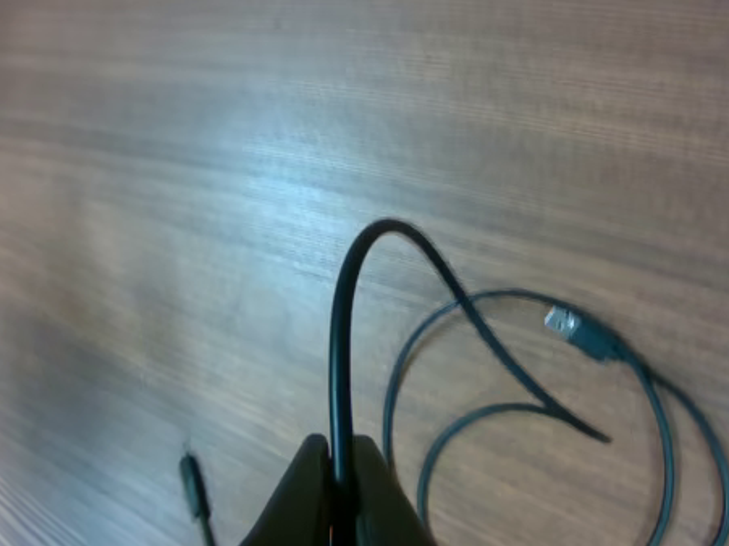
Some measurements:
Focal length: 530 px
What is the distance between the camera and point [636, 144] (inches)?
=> Roughly 9.6 inches
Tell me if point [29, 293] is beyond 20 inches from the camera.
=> No
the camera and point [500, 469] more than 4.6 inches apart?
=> Yes
